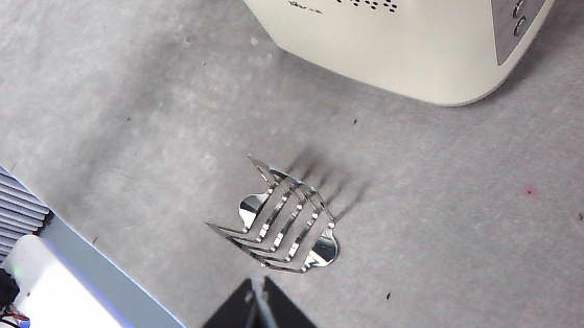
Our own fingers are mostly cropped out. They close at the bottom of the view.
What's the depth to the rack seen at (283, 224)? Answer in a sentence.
The range from the camera to the rack seen at (283, 224) is 44.9 cm.

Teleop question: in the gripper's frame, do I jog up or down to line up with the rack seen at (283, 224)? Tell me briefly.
It's down in the gripper's frame.

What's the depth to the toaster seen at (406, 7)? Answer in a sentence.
The range from the camera to the toaster seen at (406, 7) is 28.5 cm.

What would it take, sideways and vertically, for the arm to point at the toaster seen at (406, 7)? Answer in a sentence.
The gripper is lined up with the toaster seen at (406, 7) once it moves 8.9 cm right and 7.6 cm up.

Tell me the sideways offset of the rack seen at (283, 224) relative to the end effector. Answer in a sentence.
The lateral shift required before the jaws line up with the rack seen at (283, 224) is 2.4 cm right.

